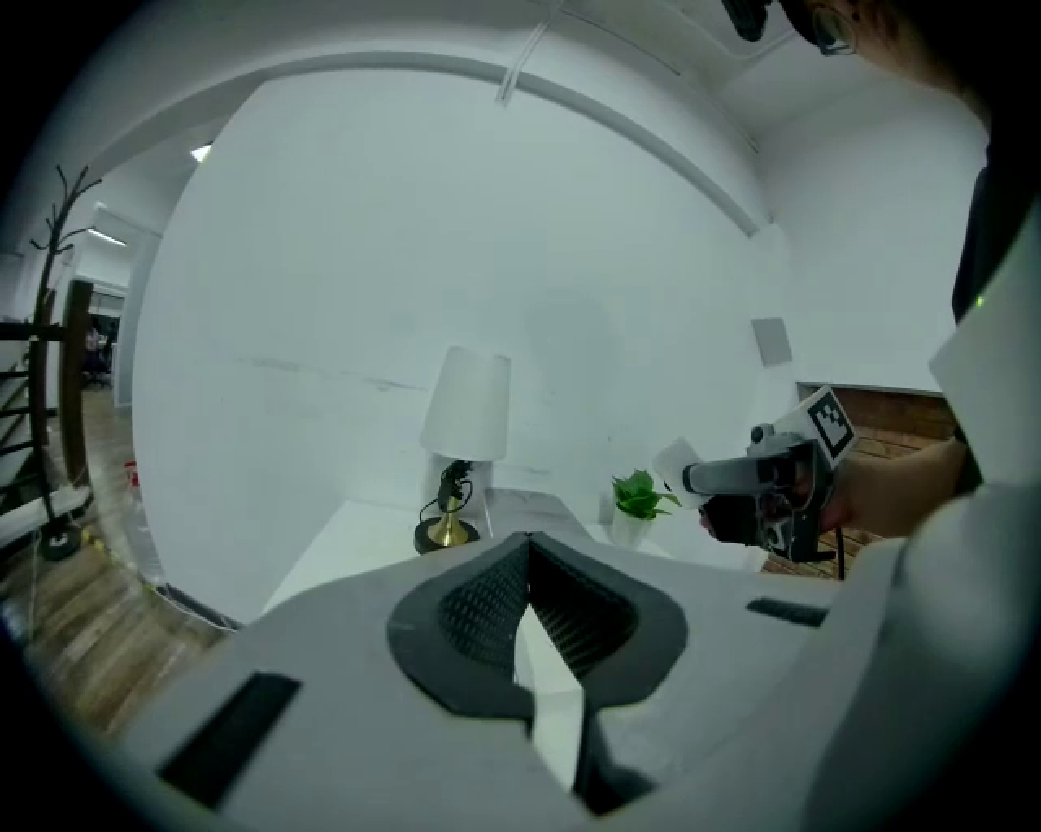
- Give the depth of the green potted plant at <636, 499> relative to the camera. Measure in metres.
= 0.552
